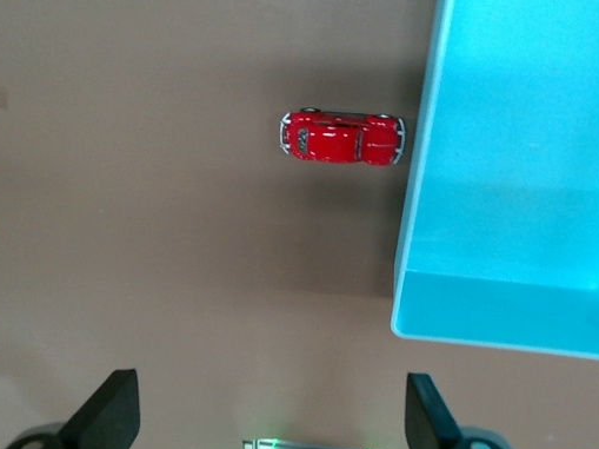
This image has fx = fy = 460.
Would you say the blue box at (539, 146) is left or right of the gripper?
Right
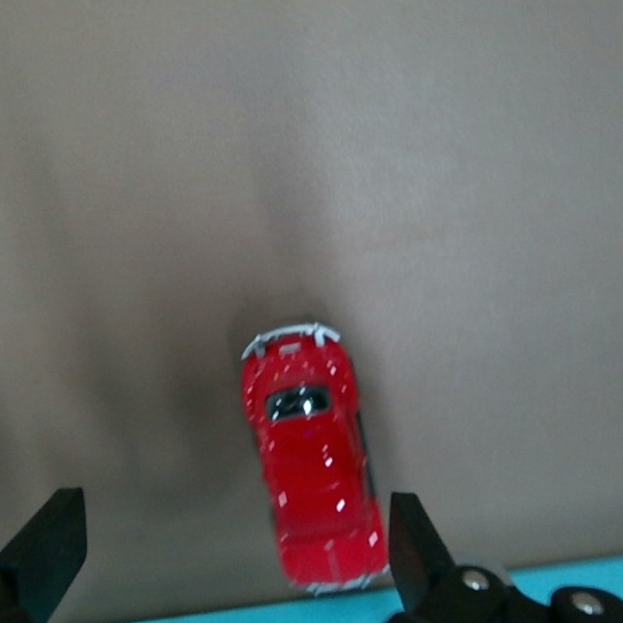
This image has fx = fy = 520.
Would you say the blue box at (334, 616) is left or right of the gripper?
Right
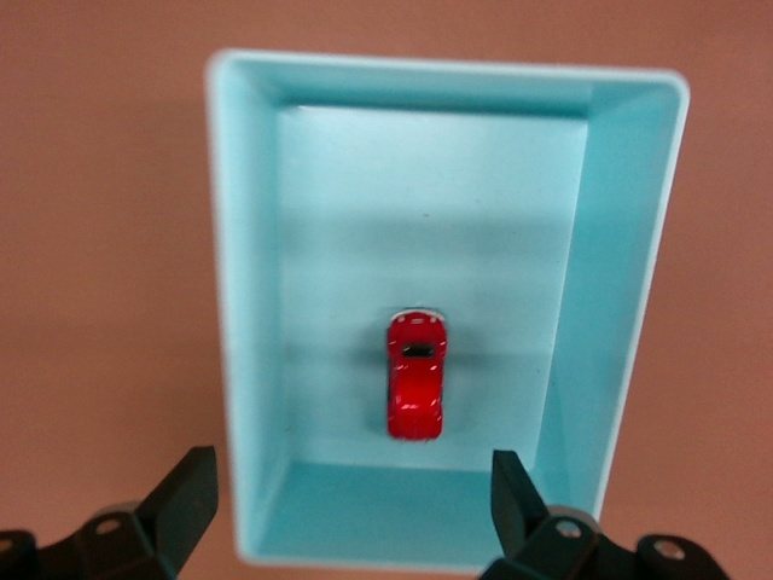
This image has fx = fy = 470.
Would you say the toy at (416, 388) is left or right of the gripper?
Right
